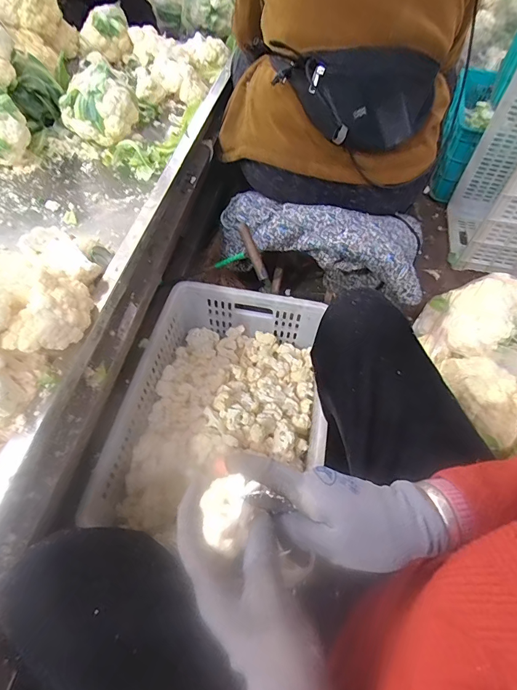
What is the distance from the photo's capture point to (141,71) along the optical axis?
1043mm

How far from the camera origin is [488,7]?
5.651ft

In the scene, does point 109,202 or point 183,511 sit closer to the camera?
point 183,511

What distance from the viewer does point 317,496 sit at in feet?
0.907

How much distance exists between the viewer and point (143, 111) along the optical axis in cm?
104.5

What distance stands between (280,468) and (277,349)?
2.038 feet

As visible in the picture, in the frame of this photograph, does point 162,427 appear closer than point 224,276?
Yes

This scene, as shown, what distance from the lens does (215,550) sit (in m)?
0.268

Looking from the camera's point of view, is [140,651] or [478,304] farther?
[478,304]

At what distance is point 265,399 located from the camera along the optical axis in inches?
29.93

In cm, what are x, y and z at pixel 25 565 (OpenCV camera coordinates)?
(-20.9, 19.7, 33.7)

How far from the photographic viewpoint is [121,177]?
2.891 feet

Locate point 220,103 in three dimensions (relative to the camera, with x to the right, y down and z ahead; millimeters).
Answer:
(-109, -685, 1068)

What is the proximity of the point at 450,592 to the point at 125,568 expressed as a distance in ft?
0.973

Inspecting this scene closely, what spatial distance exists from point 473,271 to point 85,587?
1.302m

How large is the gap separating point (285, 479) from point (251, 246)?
518 mm

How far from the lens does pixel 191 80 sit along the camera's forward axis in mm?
1064

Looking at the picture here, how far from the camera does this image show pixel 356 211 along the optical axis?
804mm

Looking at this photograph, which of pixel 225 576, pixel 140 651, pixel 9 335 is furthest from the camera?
pixel 9 335

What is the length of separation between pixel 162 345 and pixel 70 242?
263 mm

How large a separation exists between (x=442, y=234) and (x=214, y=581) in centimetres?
139.0

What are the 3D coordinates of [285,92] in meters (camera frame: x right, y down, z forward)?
(0.050, -0.461, 0.686)

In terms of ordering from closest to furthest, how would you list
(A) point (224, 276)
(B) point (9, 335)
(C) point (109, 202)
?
(B) point (9, 335) → (C) point (109, 202) → (A) point (224, 276)
